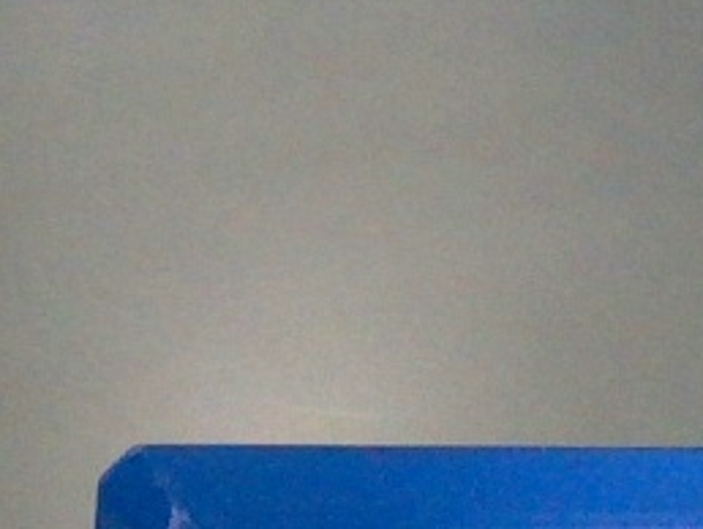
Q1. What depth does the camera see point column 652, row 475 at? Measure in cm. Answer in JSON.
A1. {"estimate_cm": 6.9}

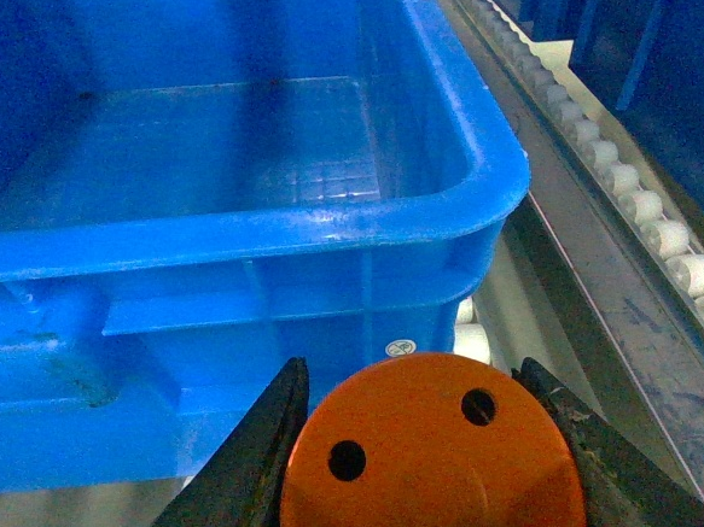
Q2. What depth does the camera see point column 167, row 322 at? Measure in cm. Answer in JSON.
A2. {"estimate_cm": 12.1}

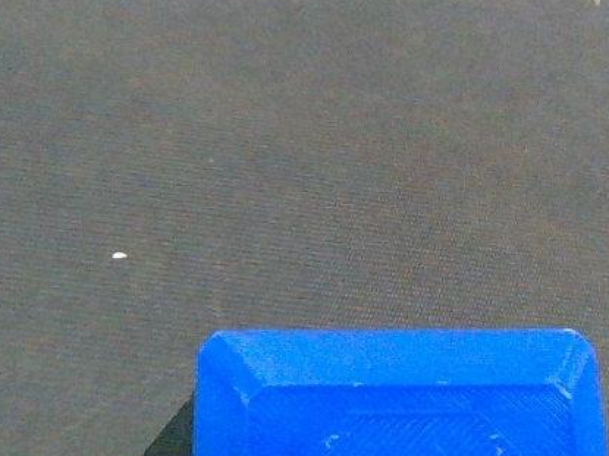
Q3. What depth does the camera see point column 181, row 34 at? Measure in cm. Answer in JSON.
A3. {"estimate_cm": 30.1}

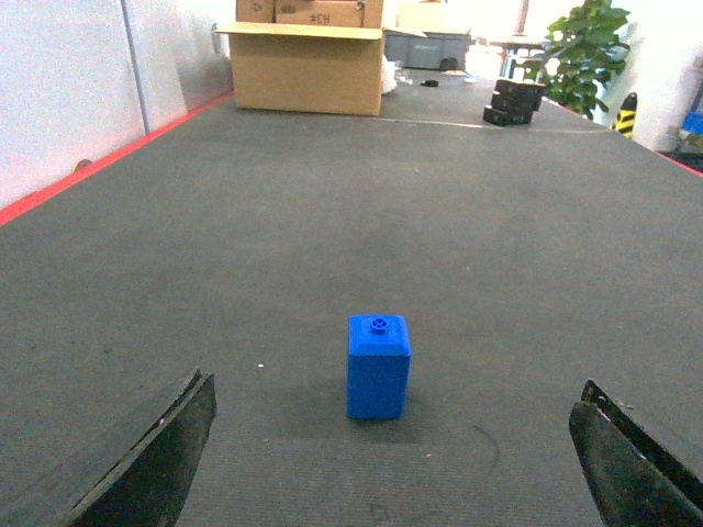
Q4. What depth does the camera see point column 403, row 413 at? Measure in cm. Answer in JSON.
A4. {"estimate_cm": 35.6}

